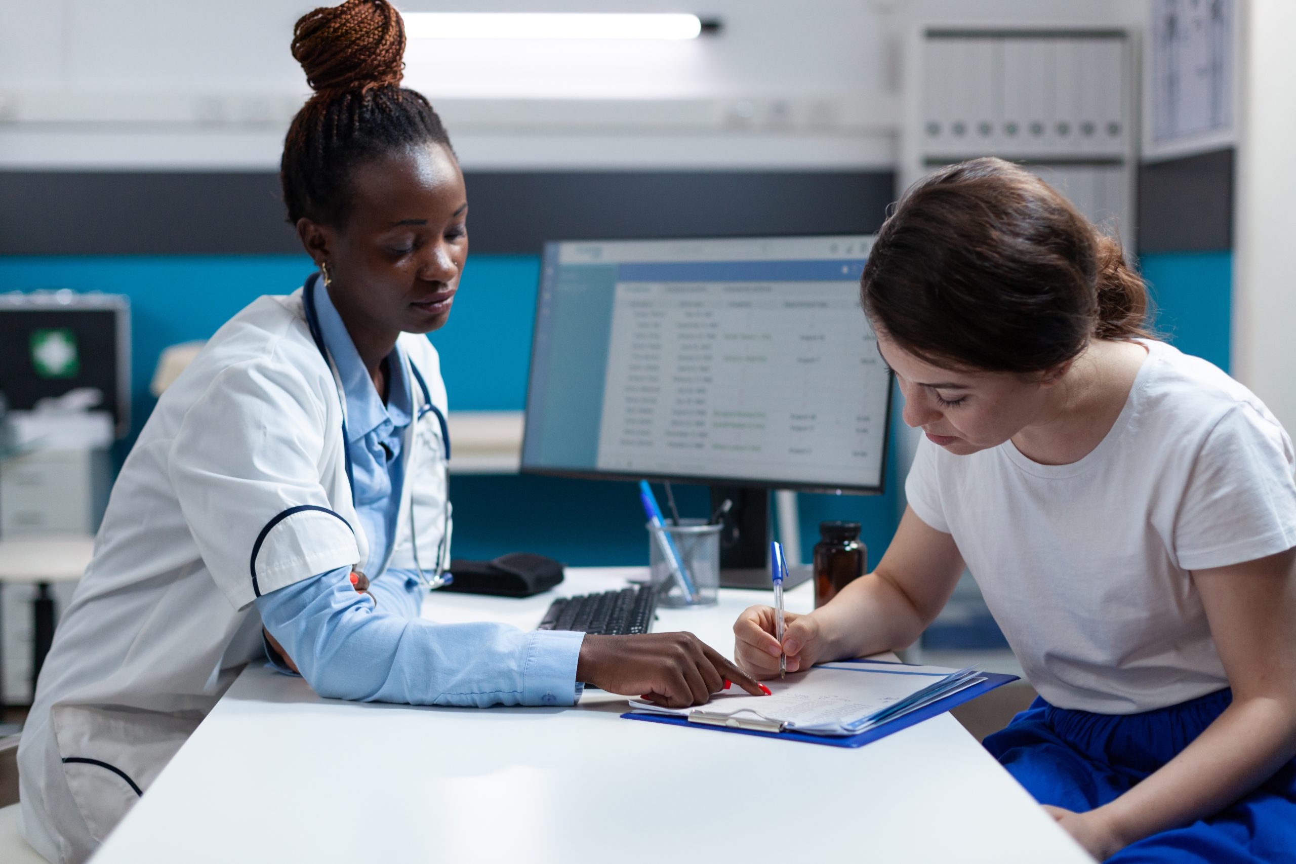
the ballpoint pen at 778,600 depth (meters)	1.61
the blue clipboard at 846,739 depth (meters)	1.43
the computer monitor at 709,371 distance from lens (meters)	2.14
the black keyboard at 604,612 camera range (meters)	1.86
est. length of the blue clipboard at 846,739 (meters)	0.36
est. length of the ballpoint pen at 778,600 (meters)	0.14
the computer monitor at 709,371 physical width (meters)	0.47
